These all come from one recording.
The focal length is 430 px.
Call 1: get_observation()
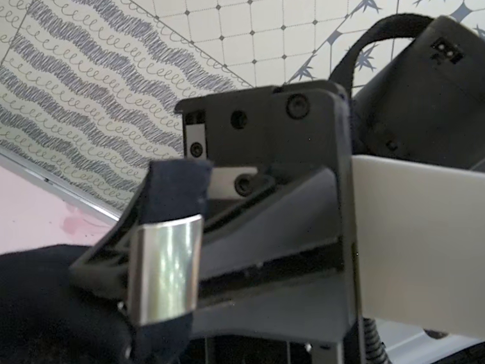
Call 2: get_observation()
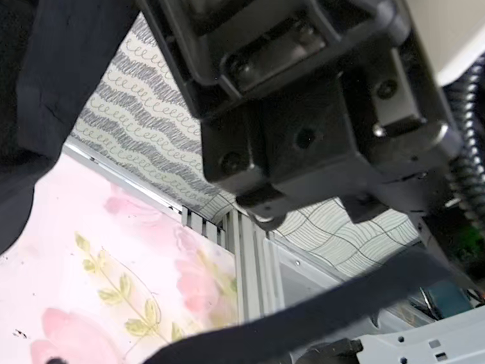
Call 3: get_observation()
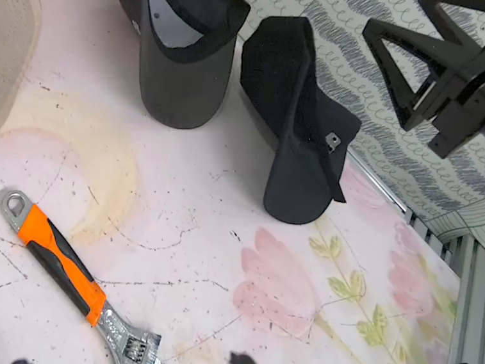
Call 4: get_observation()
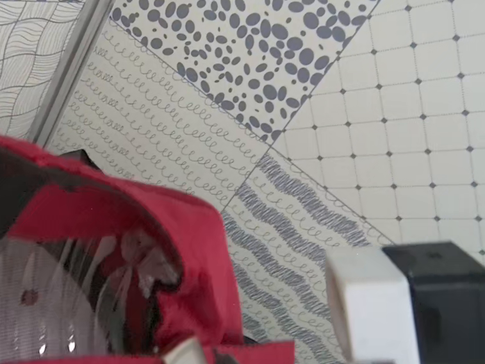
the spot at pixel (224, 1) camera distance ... 60.3 centimeters
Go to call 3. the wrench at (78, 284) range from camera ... 33.3 centimeters
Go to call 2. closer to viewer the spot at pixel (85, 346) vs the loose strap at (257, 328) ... the loose strap at (257, 328)
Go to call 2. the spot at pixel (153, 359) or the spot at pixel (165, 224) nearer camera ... the spot at pixel (153, 359)
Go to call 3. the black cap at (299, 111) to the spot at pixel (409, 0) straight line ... 24.5 centimeters
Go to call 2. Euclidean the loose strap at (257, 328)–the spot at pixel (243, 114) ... 6.9 centimeters
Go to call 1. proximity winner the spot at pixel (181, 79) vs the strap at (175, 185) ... the strap at (175, 185)
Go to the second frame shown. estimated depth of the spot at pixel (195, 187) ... 73.9 centimeters
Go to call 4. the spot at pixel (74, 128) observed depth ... 73.3 centimeters
